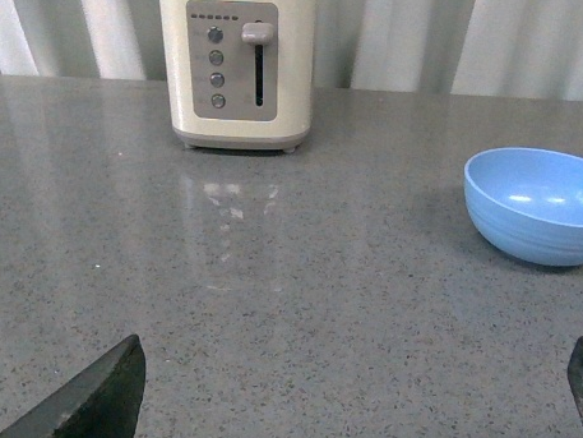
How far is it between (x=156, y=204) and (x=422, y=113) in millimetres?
418

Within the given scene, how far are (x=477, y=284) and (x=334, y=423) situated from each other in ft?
0.550

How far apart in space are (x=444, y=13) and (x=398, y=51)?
0.083 m

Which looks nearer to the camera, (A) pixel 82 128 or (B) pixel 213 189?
(B) pixel 213 189

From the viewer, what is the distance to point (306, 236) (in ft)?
1.375

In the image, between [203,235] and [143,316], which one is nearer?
[143,316]

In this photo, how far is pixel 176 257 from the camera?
15.32 inches

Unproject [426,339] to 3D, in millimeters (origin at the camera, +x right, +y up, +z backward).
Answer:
(85, -76, -316)

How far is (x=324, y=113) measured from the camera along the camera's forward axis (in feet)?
2.293

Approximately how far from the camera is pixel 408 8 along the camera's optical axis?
2.418 feet

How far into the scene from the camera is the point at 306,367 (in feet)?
0.962

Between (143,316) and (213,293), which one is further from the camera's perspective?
(213,293)

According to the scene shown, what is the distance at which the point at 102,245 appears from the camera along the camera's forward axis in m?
0.401

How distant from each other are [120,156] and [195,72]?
0.127 meters

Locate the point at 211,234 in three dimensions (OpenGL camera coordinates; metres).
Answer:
(-0.066, -0.013, -0.420)

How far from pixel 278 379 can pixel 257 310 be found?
6.2 centimetres

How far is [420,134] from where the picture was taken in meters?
0.636

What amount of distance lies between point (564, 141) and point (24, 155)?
635mm

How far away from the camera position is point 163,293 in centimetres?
35.1

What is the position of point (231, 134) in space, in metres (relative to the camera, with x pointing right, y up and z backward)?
(-0.062, 0.087, -0.536)

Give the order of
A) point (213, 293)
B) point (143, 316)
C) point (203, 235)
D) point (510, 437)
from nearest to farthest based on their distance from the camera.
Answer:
point (510, 437) → point (143, 316) → point (213, 293) → point (203, 235)

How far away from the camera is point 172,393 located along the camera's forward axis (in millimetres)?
275

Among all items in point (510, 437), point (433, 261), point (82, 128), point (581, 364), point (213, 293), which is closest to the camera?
point (581, 364)
